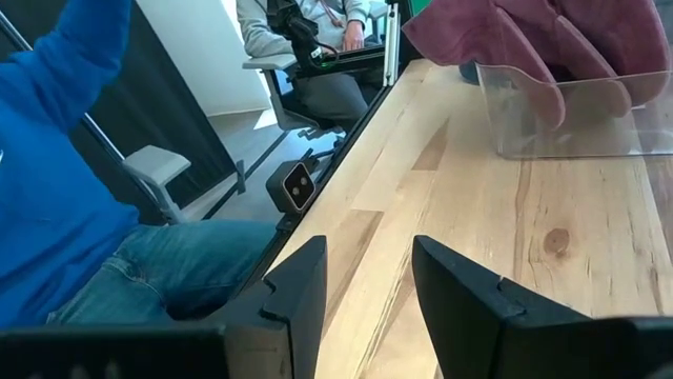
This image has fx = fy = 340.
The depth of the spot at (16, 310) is 59.8 centimetres.
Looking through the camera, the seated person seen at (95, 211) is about 72.2 centimetres away.
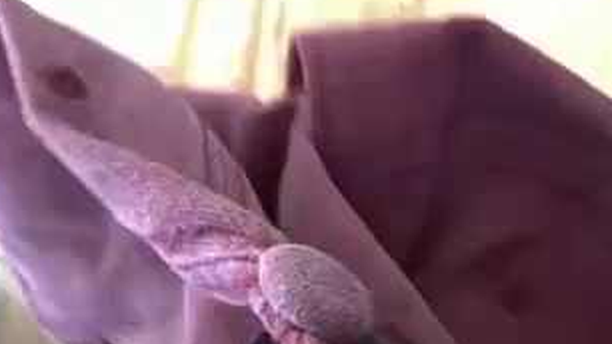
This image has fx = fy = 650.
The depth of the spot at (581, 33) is 32.7 centimetres.
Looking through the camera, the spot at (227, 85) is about 39.3 centimetres away.
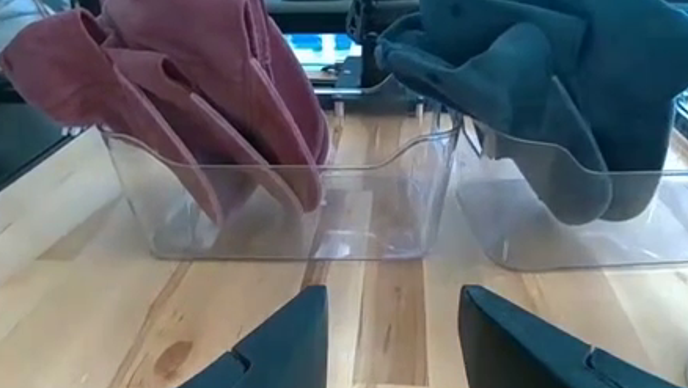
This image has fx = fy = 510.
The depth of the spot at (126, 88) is 33.0 centimetres.
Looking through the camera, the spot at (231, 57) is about 31.0 centimetres away.
